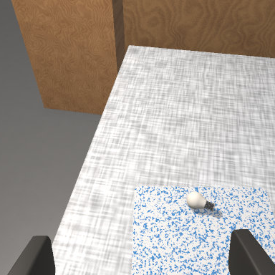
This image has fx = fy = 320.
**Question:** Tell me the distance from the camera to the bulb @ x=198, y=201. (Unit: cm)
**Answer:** approx. 46.7 cm

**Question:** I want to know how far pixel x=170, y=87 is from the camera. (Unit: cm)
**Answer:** approx. 68.9 cm

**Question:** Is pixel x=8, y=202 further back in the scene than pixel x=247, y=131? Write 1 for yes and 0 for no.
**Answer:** 1

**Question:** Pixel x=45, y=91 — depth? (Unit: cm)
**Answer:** approx. 192.2 cm

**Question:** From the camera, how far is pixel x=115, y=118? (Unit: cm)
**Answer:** approx. 62.5 cm

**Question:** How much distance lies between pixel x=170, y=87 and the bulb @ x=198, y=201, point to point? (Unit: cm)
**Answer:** approx. 30.2 cm

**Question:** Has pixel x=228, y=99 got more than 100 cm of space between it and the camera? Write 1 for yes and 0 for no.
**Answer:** 0

